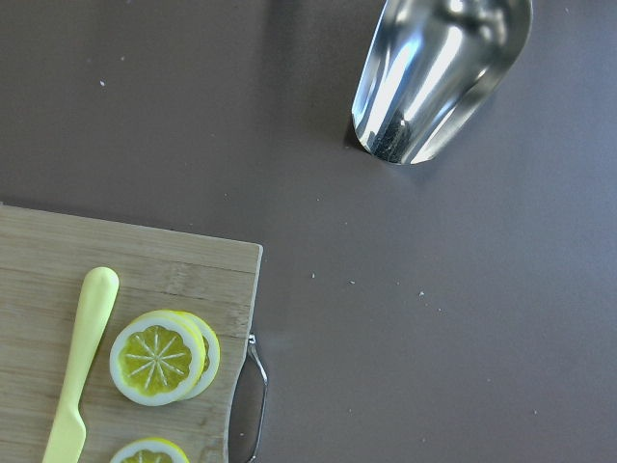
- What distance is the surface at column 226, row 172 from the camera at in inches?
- About 12.8 in
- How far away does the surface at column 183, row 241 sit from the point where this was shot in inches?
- About 12.0 in
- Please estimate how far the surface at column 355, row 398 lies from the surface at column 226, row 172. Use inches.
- About 7.5 in
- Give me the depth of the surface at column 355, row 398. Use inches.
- About 12.7 in
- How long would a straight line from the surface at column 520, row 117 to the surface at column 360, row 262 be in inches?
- About 6.5 in
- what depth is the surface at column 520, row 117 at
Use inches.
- About 13.3 in
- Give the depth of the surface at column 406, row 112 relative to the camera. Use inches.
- About 12.4 in
